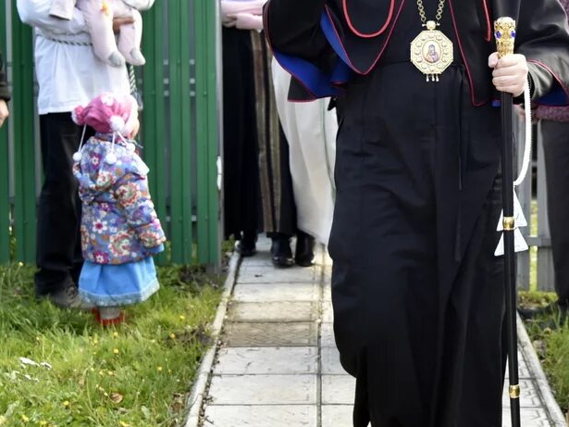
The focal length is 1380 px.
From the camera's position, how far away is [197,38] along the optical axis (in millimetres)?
8355

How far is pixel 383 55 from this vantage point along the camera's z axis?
4.41 metres

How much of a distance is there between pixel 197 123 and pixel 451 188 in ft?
14.0

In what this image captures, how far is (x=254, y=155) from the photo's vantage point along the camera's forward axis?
8608 mm

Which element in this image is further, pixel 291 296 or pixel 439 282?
pixel 291 296

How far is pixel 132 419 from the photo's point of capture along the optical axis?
568 centimetres

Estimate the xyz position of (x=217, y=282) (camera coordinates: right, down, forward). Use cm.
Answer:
(-39, 40, 818)

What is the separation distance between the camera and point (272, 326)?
7.15m

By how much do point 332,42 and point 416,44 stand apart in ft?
0.91

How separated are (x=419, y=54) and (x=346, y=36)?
25cm

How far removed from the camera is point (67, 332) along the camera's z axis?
6946 millimetres

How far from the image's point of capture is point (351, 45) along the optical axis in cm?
444

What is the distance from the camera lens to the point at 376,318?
4.34 metres

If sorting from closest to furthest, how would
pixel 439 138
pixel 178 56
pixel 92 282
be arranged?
pixel 439 138 → pixel 92 282 → pixel 178 56

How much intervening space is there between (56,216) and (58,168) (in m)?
0.26

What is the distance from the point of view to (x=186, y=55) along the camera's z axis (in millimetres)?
8405

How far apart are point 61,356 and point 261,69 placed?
2657mm

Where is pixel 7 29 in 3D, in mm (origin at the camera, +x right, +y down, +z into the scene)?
(-1606, -1076, 8161)

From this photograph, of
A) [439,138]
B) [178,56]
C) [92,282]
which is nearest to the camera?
[439,138]

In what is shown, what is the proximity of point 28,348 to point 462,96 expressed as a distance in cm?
299

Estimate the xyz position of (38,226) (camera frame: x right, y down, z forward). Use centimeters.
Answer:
(-133, 7, 768)

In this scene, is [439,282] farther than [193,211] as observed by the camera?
No

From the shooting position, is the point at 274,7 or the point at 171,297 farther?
the point at 171,297
